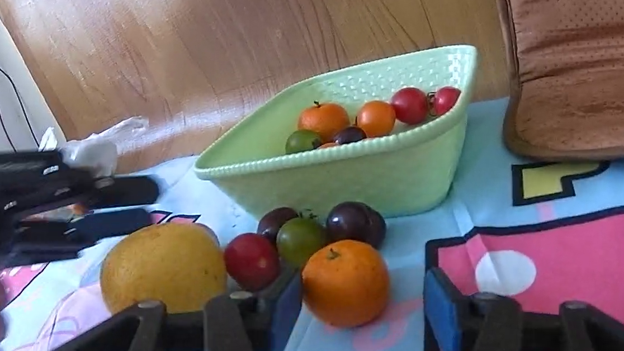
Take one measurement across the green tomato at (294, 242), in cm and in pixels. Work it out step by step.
True size ≈ 2.6 cm
Opposite edges: (280, 256), (318, 222)
Size in the image = √((318 - 280)² + (256 - 222)²) = 51 px
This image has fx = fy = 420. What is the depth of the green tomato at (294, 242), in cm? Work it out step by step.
Distance from the camera = focal length · true size / size in the image = 420 · 2.6 / 51 = 21.4 cm
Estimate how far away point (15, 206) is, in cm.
15.9
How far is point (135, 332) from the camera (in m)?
0.076
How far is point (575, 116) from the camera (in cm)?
22.5
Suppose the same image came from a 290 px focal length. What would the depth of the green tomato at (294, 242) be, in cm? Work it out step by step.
Distance from the camera = focal length · true size / size in the image = 290 · 2.6 / 51 = 14.8 cm
